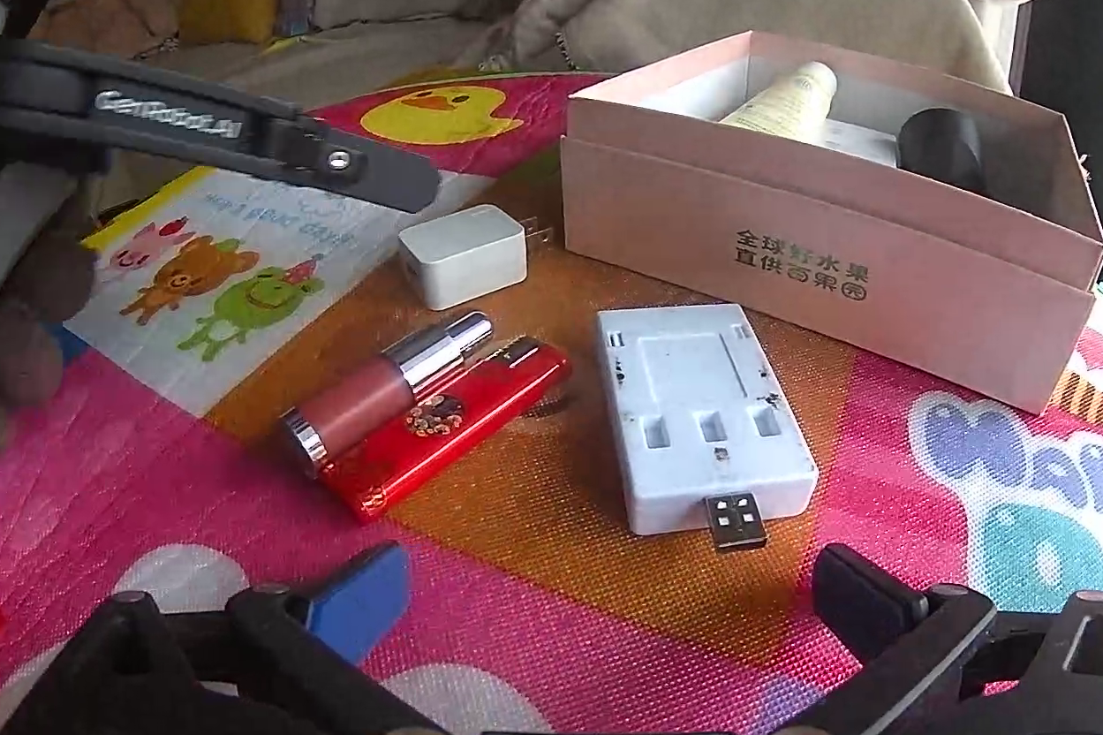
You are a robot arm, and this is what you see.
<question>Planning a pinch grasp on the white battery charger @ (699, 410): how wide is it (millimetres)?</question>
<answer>Around 49 mm across.</answer>
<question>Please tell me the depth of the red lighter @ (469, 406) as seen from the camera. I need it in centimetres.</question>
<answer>Roughly 18.9 cm from the viewpoint.</answer>
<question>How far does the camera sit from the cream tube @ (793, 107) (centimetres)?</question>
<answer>The camera is 29.8 cm from the cream tube @ (793, 107).</answer>
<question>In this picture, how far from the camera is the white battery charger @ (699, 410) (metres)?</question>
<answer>It's 0.175 m away.</answer>
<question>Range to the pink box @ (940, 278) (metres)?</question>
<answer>0.191 m.</answer>
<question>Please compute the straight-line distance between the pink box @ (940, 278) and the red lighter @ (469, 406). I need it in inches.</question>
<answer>Around 6.0 in, point to point.</answer>
